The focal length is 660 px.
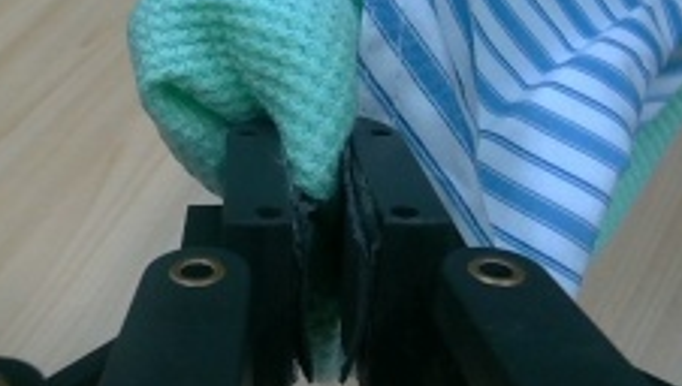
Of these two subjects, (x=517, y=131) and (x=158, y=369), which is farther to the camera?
(x=517, y=131)

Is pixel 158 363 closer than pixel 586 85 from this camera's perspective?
Yes

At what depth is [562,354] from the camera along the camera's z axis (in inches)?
2.49

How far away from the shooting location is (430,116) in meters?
0.11

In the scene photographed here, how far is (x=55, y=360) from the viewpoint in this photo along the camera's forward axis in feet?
0.78

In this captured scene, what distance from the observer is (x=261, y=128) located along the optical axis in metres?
0.11

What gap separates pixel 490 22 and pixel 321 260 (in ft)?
0.21

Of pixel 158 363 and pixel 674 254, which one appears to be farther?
pixel 674 254

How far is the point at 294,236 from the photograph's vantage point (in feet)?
0.27

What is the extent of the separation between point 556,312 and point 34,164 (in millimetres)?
276

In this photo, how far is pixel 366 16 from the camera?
0.362ft

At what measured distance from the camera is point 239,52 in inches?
4.02

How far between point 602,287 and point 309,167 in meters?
0.18

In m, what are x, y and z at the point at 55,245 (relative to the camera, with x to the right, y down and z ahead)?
(-0.121, 0.023, 0.266)

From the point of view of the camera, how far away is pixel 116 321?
0.811 feet

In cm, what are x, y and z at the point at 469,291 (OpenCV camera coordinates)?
(1.3, 1.0, 7.1)

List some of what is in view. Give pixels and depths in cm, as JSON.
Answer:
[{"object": "striped cloth", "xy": [544, 13], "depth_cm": 13.8}]

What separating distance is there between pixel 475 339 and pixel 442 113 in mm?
55
